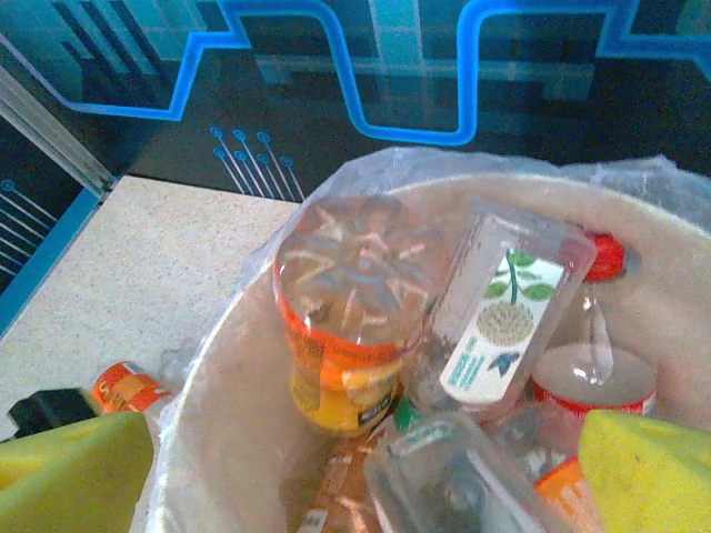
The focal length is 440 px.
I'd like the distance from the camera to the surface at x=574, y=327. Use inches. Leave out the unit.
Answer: 9.8
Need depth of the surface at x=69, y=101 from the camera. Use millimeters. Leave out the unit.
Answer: 623
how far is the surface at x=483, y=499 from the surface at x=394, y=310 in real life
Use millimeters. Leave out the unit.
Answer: 83
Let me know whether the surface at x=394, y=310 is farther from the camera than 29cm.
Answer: no
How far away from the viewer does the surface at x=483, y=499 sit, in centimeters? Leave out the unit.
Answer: 16.1
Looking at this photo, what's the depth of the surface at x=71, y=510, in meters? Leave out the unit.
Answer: 0.070
